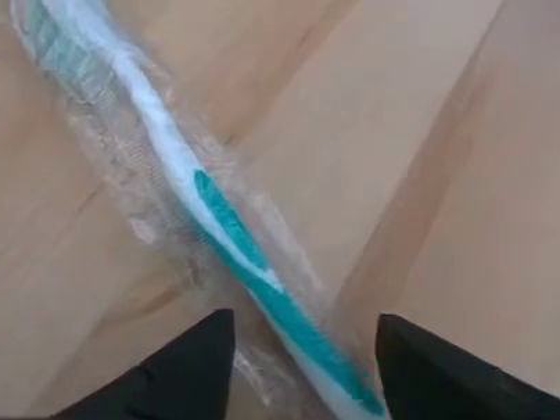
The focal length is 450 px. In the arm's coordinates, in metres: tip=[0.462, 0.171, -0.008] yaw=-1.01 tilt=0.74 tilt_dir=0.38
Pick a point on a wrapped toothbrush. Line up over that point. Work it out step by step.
Wrapped toothbrush: at (234, 241)
Spot straight below the gripper: (315, 329)
Offset right in the image ≈ -0.020 m
Offset up in the image ≈ 0.019 m
Image right, in the arm's axes = (cos(yaw), sin(yaw)) = (cos(-1.01), sin(-1.01)) = (0.532, -0.847)
Image up, in the arm's axes = (-sin(yaw), cos(yaw)) = (0.847, 0.532)
Move = offset right × image right + offset up × image up = -0.020 × (0.532, -0.847) + 0.019 × (0.847, 0.532) = (0.005, 0.027) m
Goal = tip + move = (0.462, 0.171) + (0.005, 0.027) = (0.467, 0.198) m
Length of the move = √(0.005² + 0.027²) = 0.027 m
Lined up already (within 0.02 m)? 0.027 ≥ 0.02, so no
